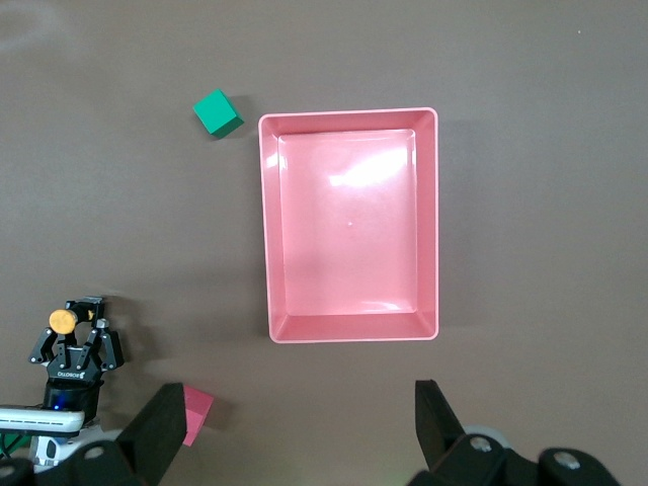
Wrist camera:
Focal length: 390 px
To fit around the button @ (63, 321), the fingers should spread 3.9 centimeters.
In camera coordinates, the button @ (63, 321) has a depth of 56.5 centimeters.
